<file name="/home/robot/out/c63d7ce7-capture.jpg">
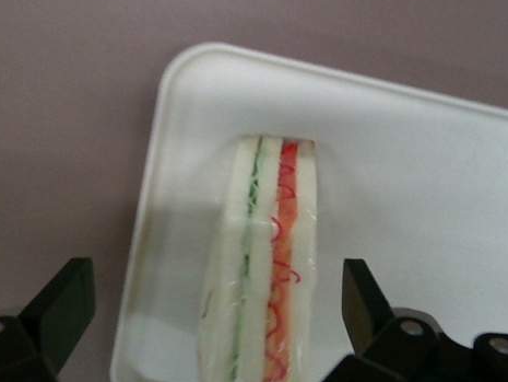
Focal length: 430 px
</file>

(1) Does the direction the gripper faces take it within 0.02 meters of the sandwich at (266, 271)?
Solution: No
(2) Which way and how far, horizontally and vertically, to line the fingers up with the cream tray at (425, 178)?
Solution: Shift 0.126 meters to the right and 0.001 meters up.
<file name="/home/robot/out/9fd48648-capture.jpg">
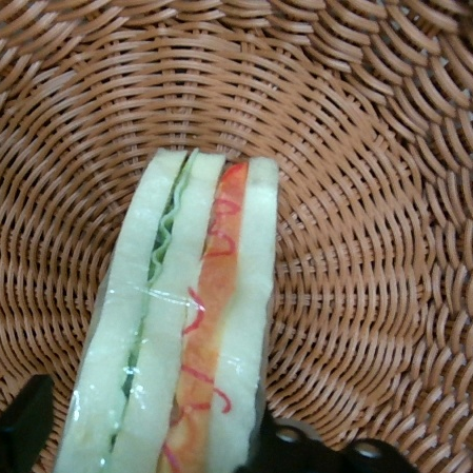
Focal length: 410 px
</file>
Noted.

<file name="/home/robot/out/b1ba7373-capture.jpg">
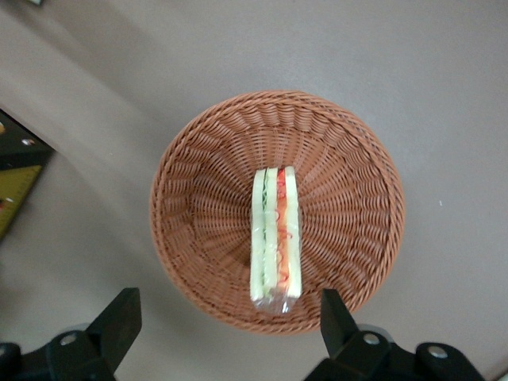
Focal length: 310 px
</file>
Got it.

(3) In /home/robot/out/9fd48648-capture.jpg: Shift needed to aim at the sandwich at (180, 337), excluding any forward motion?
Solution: Move the gripper 0.013 meters to the right and 0.037 meters up.
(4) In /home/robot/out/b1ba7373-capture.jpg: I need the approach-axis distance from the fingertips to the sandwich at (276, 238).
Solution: Close to 0.155 meters.
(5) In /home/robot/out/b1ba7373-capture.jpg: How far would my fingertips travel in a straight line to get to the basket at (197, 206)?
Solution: 0.254 meters.
